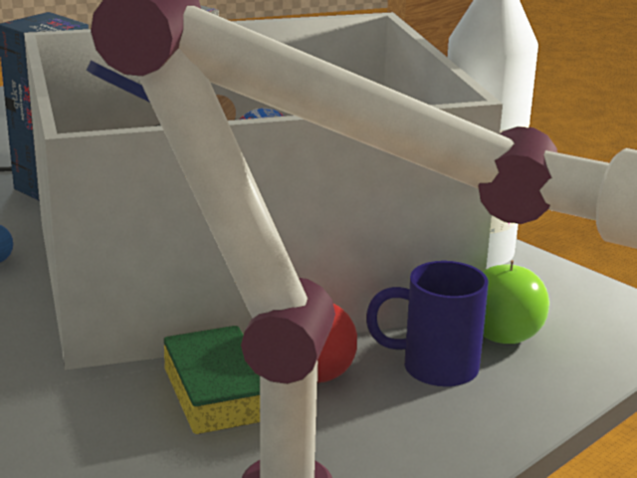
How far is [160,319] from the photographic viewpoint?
3.420ft

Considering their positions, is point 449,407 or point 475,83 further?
point 475,83

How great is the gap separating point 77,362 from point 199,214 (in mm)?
176

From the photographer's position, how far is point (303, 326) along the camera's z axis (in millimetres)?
762

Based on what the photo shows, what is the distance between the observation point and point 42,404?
99.0 cm

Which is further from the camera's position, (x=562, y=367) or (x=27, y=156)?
(x=27, y=156)

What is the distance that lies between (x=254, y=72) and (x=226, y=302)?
14.32 inches

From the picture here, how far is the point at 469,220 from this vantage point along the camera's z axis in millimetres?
1086

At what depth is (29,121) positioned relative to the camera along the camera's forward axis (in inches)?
51.61

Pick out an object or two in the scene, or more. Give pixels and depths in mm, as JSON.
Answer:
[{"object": "mug", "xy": [438, 322], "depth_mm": 1001}]

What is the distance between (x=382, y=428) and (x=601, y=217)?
0.985 ft

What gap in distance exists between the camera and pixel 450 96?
3.716 ft

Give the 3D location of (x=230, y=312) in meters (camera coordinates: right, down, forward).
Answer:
(-0.080, 0.066, 1.059)

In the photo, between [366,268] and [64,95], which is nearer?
[366,268]

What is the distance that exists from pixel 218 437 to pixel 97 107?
0.445 meters

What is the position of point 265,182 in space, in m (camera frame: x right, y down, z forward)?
(-0.046, -0.049, 1.011)

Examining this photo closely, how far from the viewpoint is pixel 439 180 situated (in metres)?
1.058

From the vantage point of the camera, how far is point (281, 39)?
4.151ft
